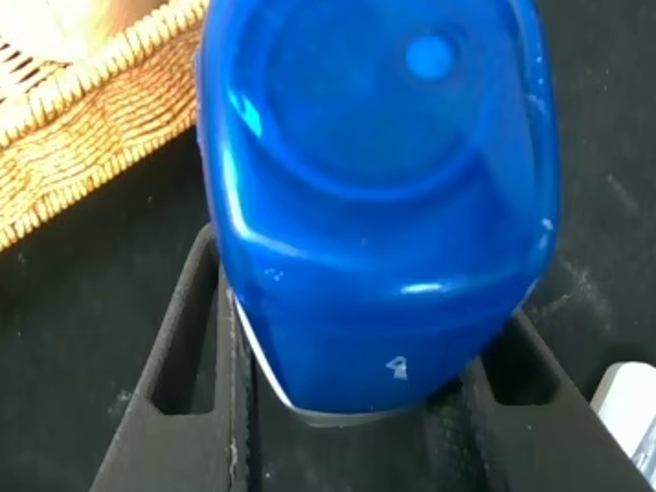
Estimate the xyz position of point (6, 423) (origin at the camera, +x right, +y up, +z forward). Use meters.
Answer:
(-0.110, -0.061, 0.193)

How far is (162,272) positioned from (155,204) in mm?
25

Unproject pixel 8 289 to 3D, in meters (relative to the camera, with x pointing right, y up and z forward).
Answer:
(-0.114, -0.015, 0.201)

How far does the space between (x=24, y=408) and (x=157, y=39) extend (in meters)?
0.131

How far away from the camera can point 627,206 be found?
224 mm

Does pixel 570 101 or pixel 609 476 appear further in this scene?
pixel 570 101

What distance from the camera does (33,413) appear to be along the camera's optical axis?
19.4 centimetres

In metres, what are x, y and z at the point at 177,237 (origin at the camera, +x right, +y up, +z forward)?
(-0.054, 0.003, 0.210)

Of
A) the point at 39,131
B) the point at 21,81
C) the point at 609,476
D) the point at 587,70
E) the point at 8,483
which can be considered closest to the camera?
the point at 609,476

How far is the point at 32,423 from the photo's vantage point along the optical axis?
19.3 cm

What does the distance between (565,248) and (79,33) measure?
18.2cm

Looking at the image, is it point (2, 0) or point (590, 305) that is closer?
point (2, 0)

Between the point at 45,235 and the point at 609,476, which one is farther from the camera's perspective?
the point at 45,235

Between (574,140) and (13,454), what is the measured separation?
0.228 m

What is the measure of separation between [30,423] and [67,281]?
0.050m

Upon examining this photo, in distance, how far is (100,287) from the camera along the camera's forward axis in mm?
204

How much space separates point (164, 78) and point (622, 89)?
170 millimetres

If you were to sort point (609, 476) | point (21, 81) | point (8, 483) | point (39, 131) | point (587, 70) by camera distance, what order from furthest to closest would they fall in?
point (587, 70) → point (21, 81) → point (8, 483) → point (39, 131) → point (609, 476)

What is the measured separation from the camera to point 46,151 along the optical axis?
0.567 ft

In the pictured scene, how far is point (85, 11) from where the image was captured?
17.9 centimetres

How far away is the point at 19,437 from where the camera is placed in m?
0.192

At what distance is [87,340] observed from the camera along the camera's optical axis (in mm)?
200

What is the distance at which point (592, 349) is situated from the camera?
0.697 ft
